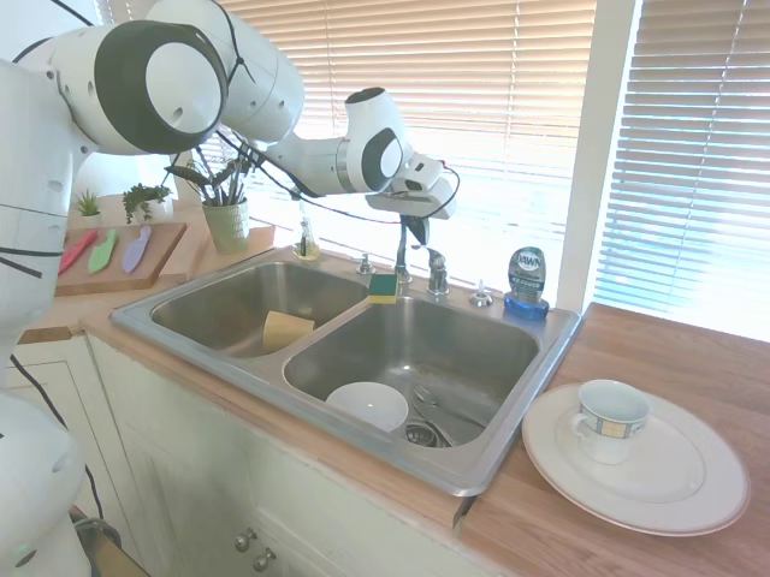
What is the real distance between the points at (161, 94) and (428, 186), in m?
0.51
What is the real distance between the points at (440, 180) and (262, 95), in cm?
39.9
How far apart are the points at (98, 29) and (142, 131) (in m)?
0.09
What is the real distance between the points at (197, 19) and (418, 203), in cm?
50.2
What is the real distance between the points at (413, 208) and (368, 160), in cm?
20.2
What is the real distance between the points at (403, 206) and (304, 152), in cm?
22.9
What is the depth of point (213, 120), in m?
0.41
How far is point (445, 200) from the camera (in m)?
0.84
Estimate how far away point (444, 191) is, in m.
0.84
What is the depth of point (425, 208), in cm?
87.3
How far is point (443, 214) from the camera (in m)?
0.85
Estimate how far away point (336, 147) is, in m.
0.74
